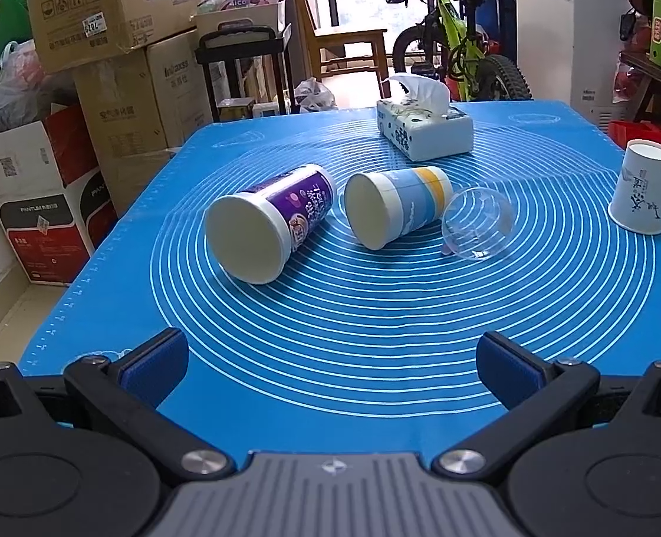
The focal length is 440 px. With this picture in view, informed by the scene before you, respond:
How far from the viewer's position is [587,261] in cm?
34.4

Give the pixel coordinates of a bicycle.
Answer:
[453,32]

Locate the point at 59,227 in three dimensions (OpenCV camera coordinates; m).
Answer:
(-0.752, -0.098, 1.053)

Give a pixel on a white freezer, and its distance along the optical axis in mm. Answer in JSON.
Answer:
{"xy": [571, 26], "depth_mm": 1194}

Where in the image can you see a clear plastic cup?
[479, 224]

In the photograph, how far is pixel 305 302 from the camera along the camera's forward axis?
0.35 metres

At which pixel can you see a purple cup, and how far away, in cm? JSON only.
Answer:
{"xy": [270, 224], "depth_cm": 34.0}

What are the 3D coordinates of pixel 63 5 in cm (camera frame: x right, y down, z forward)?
(-57.1, -53.9, 67.9)

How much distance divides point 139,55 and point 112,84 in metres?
0.11

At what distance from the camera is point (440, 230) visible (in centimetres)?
41.0

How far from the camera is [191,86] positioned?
985 mm

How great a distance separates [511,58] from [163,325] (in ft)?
7.05

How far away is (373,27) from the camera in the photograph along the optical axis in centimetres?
184.8

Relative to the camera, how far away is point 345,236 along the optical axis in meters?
0.42

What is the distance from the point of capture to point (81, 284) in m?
0.41

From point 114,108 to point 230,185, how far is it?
594mm

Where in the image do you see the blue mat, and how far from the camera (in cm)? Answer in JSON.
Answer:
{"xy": [394, 315], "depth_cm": 33.1}

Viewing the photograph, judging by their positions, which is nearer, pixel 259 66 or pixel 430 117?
pixel 430 117

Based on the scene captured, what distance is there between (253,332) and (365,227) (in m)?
0.14

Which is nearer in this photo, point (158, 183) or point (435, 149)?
point (435, 149)

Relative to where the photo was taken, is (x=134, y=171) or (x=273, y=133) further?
(x=134, y=171)

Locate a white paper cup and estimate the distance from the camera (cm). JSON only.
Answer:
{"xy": [641, 188], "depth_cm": 34.3}

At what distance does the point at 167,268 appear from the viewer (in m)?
0.42
